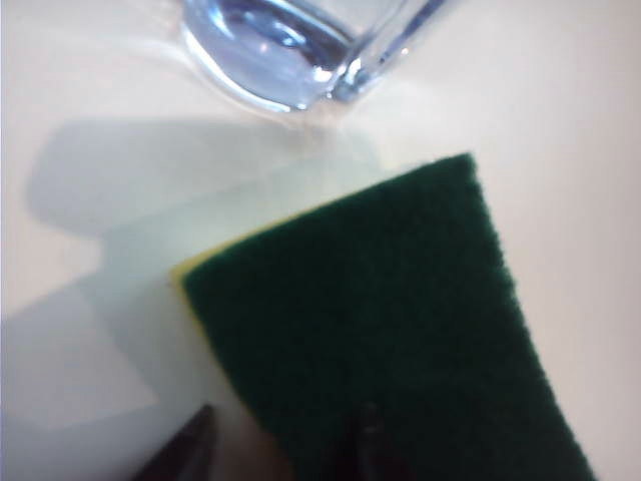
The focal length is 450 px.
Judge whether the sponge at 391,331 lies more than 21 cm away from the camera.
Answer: No
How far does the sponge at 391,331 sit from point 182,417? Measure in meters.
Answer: 0.052
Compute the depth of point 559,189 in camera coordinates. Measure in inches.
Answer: 5.8
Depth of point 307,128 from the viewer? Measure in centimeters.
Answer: 11.9
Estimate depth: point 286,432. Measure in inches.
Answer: 4.1
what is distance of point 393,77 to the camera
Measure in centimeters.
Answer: 13.0
